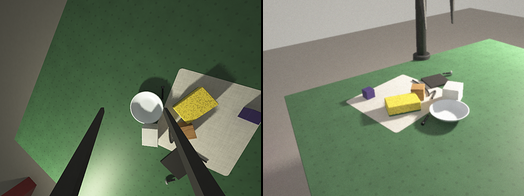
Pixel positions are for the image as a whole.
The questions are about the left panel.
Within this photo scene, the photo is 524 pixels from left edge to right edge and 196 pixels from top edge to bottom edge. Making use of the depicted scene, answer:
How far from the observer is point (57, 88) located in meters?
0.546

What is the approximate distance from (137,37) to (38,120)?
70.5 cm

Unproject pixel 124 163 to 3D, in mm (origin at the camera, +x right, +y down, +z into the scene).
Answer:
(-25, 299, 481)

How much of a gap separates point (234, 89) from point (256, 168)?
0.906ft

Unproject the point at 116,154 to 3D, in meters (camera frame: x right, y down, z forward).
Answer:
(-0.066, 0.262, 0.489)

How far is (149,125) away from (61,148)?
0.520 m

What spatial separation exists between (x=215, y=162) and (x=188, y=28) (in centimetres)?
48.6

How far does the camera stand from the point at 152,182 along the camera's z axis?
0.453m

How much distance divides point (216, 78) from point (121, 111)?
0.367m

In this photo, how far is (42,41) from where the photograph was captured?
66.81 inches

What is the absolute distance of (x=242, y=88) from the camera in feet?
1.108

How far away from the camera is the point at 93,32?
45.9 centimetres

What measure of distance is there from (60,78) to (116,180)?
0.576m

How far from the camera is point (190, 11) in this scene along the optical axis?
355 millimetres

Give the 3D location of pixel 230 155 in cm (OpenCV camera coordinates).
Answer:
(34.9, 19.8, 36.4)

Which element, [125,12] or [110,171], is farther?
[110,171]

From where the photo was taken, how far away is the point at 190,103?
0.349 metres

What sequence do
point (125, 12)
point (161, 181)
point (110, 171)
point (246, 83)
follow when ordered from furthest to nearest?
point (110, 171) → point (161, 181) → point (125, 12) → point (246, 83)

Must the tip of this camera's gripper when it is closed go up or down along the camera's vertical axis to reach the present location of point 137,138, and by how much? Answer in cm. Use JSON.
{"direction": "down", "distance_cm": 16.2}

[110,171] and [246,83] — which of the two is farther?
[110,171]

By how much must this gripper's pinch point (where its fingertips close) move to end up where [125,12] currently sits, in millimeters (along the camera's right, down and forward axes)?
(-24, -352, 289)

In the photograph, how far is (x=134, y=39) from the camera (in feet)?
1.361

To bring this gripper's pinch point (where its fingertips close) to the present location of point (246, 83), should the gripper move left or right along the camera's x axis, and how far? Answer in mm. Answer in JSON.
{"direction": "right", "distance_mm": 366}

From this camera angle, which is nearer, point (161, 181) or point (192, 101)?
point (192, 101)

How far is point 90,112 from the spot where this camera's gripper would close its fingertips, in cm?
43.1

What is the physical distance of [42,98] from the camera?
1.908 feet

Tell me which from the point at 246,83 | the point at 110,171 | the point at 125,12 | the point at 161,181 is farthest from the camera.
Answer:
the point at 110,171
